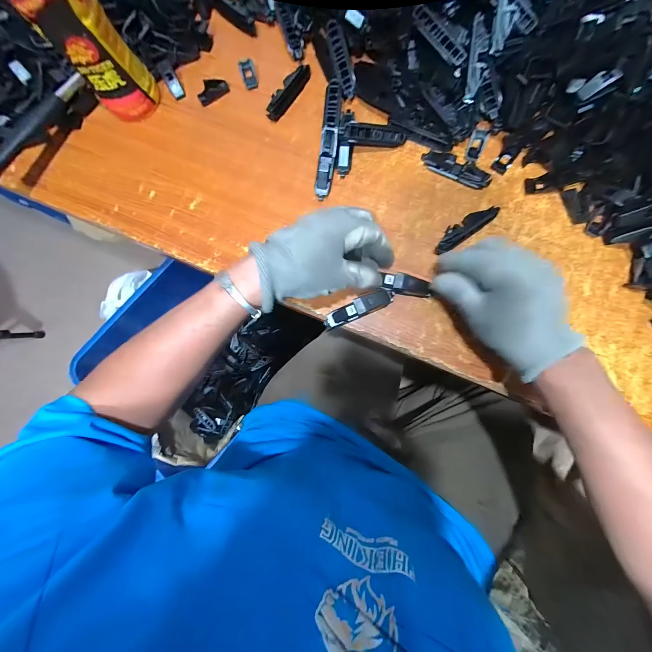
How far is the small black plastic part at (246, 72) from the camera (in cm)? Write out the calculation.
Opposite edges: (244, 59), (253, 90)
Real span ≈ 4.0 cm
Span in pixels = √((253 - 244)² + (90 - 59)²) = 32 px
Focal length ≈ 290 px
Depth = focal length · real span / span in pixels = 290 · 4.0 / 32 = 36.2 cm
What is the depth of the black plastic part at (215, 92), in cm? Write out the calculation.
Opposite edges: (199, 93), (228, 93)
Real span ≈ 3.7 cm
Span in pixels = 228 - 199 = 29 px
Depth = focal length · real span / span in pixels = 290 · 3.7 / 29 = 37.0 cm
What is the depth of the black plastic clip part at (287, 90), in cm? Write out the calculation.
Opposite edges: (309, 65), (268, 118)
Real span ≈ 8.3 cm
Span in pixels = √((309 - 268)² + (118 - 65)²) = 67 px
Depth = focal length · real span / span in pixels = 290 · 8.3 / 67 = 35.9 cm
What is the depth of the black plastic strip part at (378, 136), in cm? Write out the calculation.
Opposite edges: (342, 132), (406, 138)
Real span ≈ 7.5 cm
Span in pixels = √((406 - 342)² + (138 - 132)²) = 64 px
Depth = focal length · real span / span in pixels = 290 · 7.5 / 64 = 34.0 cm
